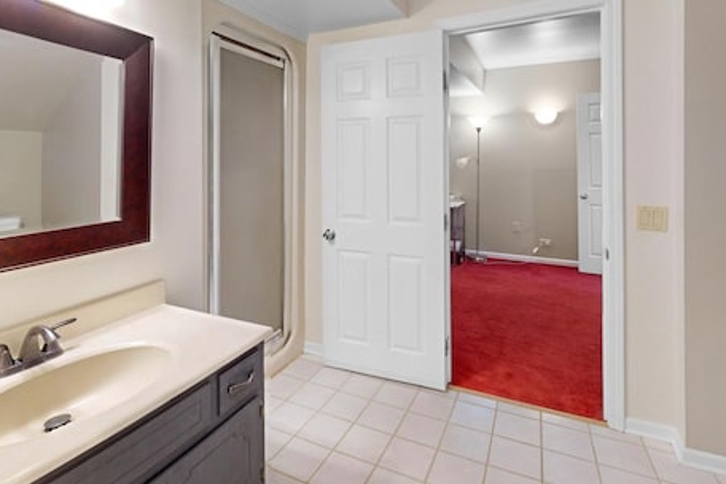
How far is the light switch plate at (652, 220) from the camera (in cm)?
189.4
